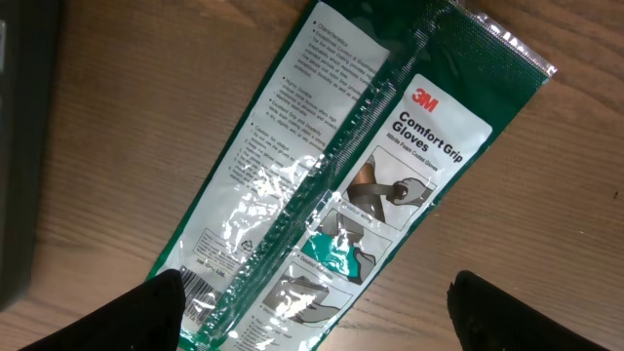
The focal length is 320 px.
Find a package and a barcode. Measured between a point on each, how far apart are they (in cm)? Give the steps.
Package: at (402, 79), depth ≈ 18.9 cm
Barcode: at (202, 295), depth ≈ 24.1 cm
Gap across the image ≈ 20.4 cm
Depth gap = 24.1 − 18.9 = 5.2 cm
Distance = √(gap across the image² + depth gap²) = √(20.4² + 5.2²) = 21.1 cm
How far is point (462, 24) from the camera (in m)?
0.18
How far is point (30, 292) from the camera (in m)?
0.25
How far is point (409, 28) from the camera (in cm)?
18.1
